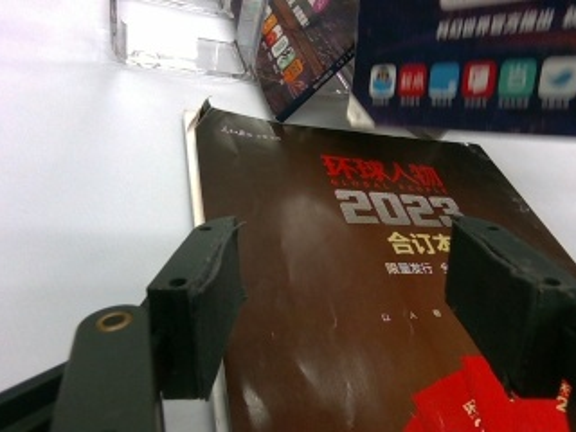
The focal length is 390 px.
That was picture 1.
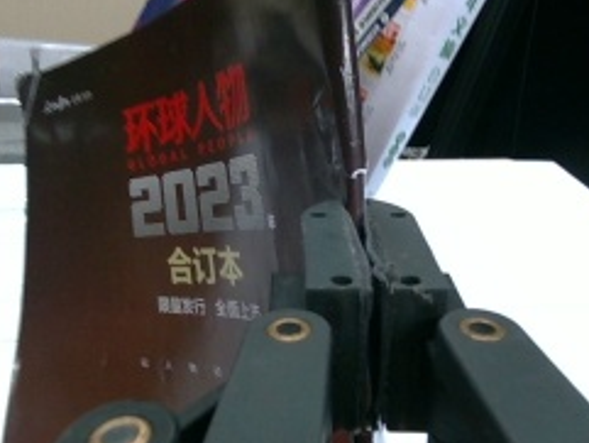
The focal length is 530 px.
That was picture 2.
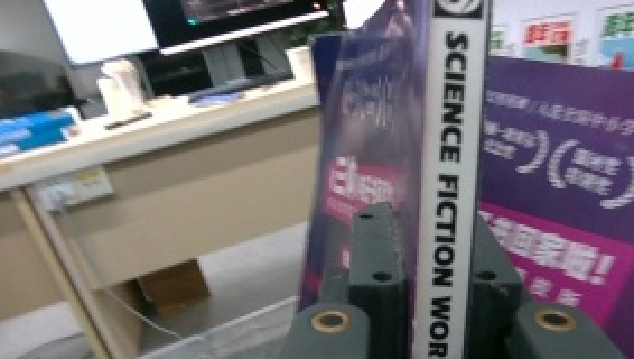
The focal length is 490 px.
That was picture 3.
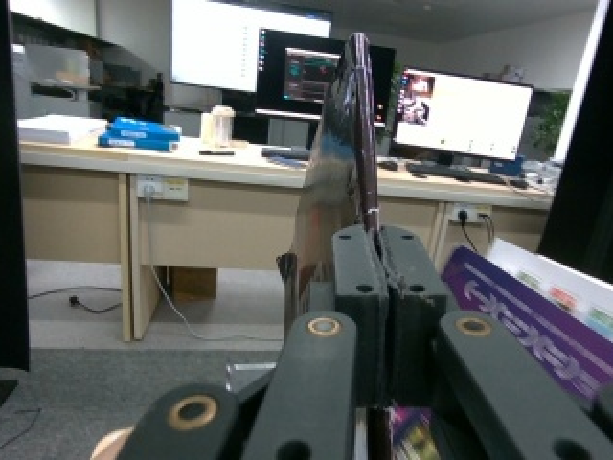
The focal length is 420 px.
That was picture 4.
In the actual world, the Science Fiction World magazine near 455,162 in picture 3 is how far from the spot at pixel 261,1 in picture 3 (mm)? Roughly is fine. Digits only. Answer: 1778
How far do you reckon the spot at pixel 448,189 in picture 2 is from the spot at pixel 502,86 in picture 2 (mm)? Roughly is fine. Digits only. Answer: 1091
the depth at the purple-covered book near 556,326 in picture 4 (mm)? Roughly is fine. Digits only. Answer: 251
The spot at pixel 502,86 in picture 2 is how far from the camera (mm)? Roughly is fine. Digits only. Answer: 1509
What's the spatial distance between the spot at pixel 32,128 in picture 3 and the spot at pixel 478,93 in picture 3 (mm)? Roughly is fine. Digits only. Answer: 1596
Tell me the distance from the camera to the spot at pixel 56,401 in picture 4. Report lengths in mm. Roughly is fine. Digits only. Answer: 1334
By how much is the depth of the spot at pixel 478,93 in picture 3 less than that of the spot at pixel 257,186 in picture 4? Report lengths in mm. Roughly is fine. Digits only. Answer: 1460
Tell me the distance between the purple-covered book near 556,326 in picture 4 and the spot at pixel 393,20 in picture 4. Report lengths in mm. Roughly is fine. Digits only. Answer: 5663
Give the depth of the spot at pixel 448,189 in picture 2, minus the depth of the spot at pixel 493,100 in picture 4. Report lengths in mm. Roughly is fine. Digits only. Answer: -1225
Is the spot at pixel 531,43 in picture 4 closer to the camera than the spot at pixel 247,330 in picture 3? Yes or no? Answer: No.
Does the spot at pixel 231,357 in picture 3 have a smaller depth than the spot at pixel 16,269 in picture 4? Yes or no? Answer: Yes.
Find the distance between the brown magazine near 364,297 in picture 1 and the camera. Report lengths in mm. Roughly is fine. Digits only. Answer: 155
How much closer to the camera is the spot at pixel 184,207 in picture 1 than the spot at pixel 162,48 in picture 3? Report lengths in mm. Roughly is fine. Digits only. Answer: 1528
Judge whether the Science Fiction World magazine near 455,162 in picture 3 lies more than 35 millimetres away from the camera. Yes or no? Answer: Yes.
